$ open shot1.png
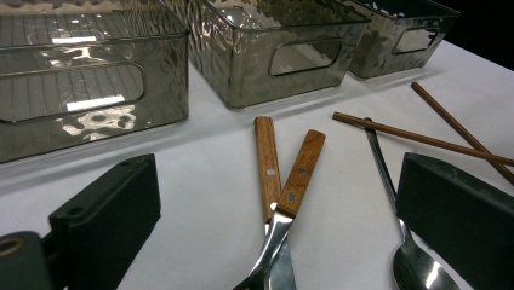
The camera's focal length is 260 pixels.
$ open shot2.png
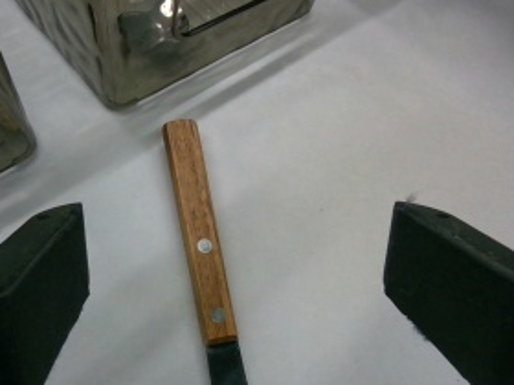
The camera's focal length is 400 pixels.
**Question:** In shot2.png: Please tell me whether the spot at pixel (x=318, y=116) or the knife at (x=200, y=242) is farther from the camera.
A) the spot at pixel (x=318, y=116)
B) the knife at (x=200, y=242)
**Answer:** A

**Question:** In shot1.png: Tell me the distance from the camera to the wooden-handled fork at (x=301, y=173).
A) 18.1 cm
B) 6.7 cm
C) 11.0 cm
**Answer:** A

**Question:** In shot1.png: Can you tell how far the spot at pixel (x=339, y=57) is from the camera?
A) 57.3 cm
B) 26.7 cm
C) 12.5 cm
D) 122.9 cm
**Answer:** B

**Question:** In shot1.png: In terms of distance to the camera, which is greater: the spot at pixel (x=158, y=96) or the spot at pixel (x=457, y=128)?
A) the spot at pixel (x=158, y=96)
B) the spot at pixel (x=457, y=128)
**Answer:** B

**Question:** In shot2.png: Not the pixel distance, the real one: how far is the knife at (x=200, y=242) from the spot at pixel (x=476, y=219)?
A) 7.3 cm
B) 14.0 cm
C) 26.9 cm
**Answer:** B

